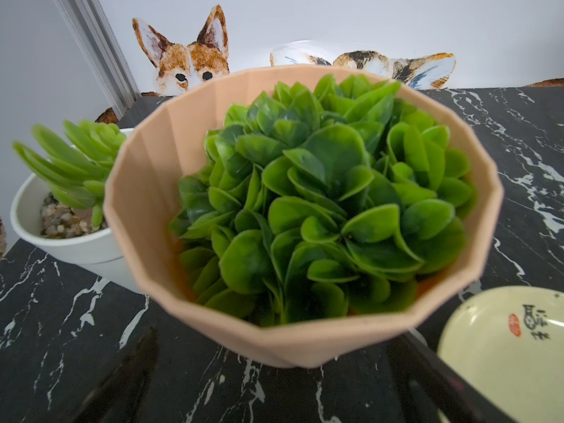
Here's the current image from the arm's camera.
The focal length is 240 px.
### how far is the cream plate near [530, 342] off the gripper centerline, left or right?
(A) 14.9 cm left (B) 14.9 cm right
(B) 14.9 cm right

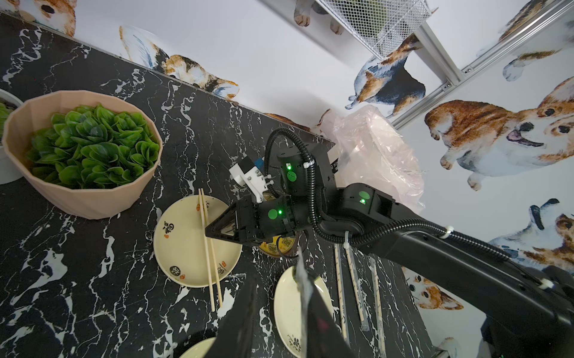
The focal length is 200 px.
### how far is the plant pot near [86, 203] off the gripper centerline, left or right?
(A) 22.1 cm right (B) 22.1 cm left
(B) 22.1 cm left

